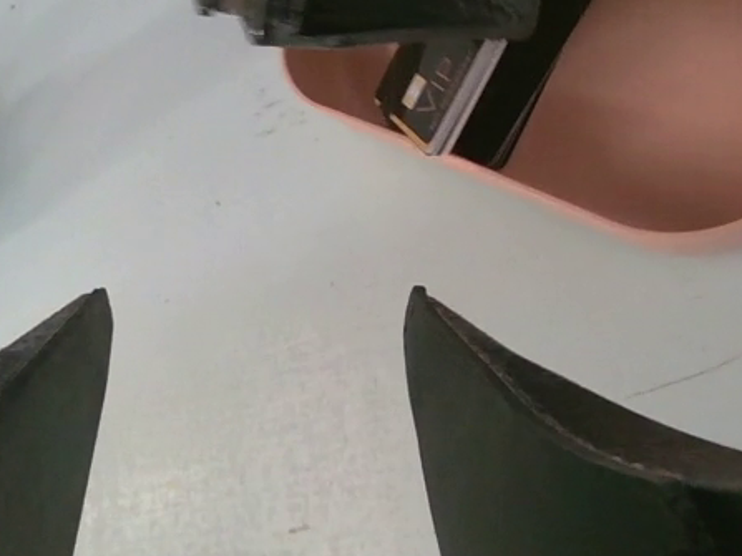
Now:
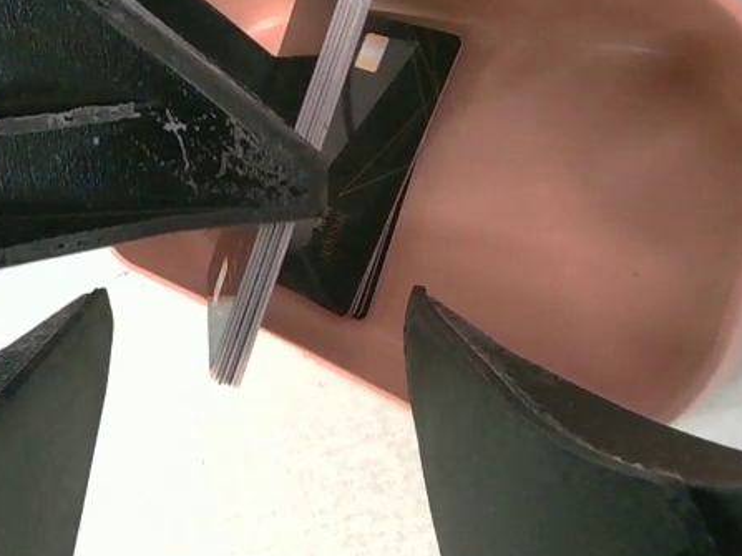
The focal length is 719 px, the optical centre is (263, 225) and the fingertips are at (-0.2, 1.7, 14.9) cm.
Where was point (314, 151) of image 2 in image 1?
out of view
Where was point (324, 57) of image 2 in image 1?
out of view
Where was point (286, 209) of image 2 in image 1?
[511, 29]
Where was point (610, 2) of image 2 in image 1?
out of view
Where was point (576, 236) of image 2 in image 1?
[687, 111]
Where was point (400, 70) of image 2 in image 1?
out of view
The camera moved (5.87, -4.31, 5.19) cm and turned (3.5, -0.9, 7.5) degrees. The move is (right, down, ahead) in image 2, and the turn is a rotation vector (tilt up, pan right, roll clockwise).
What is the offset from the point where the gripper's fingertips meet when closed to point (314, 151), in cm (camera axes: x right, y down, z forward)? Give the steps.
In image 1: out of view, so can't triangulate
Estimated depth ≈ 13.1 cm
Right of the camera = (x - centre x) · depth / focal length = (314 - 263) · 13.1 / 719 = 0.9 cm
Down from the camera = (y - centre y) · depth / focal length = (151 - 225) · 13.1 / 719 = -1.3 cm
From the fingertips = (right, down, depth) - fingertips = (0.9, -1.3, 13.1) - (-0.2, 1.7, 14.9) = (1.1, -3.0, -1.8) cm
Is that point where the fingertips would close? no
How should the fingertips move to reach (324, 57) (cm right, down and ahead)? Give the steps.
In image 1: out of view, so can't triangulate
Estimated depth ≈ 13.0 cm
Right of the camera = (x - centre x) · depth / focal length = (324 - 263) · 13.0 / 719 = 1.1 cm
Down from the camera = (y - centre y) · depth / focal length = (57 - 225) · 13.0 / 719 = -3.0 cm
From the fingertips = (right, down, depth) - fingertips = (1.1, -3.0, 13.0) - (-0.2, 1.7, 14.9) = (1.3, -4.7, -1.9) cm
Is that point where the fingertips would close? no
